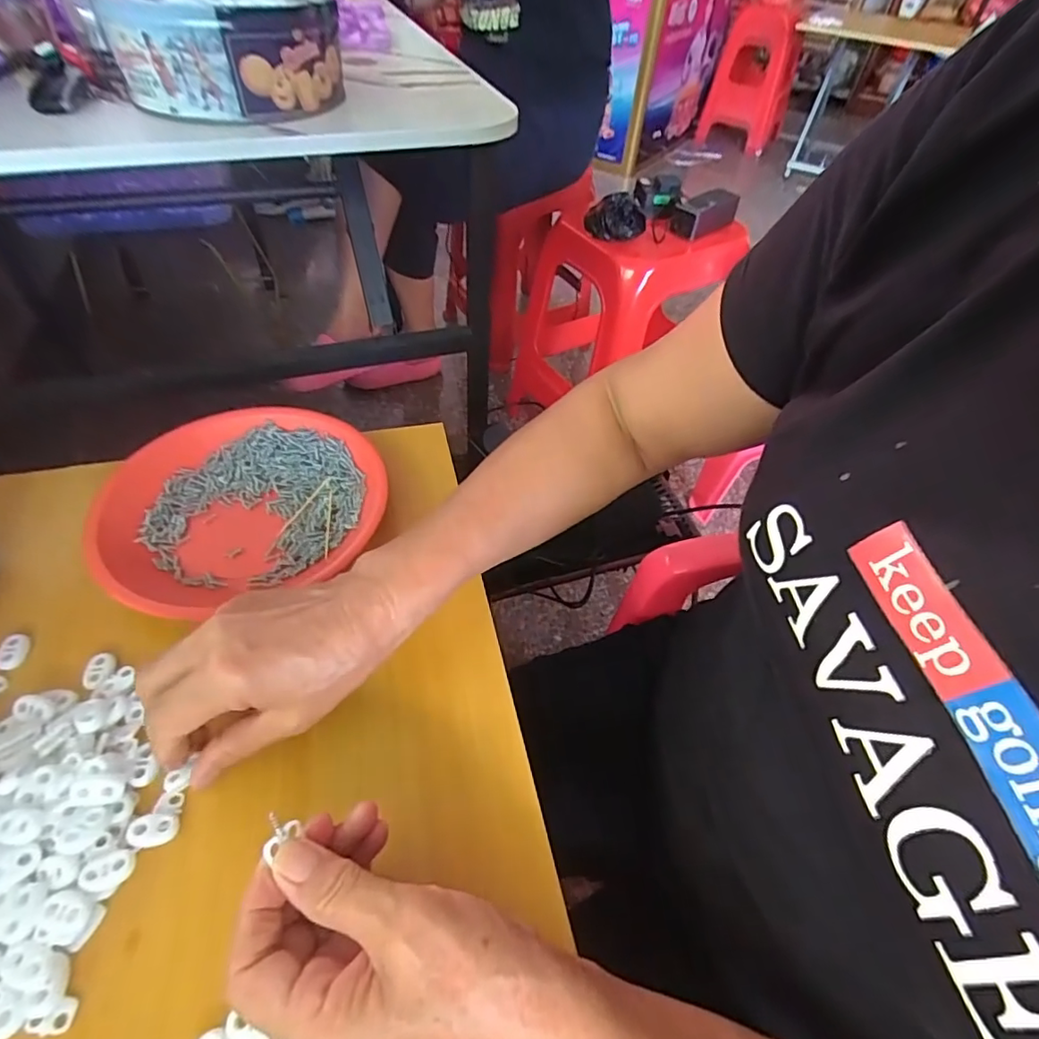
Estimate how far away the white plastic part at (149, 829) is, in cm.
27.7
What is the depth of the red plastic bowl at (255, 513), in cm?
41.3
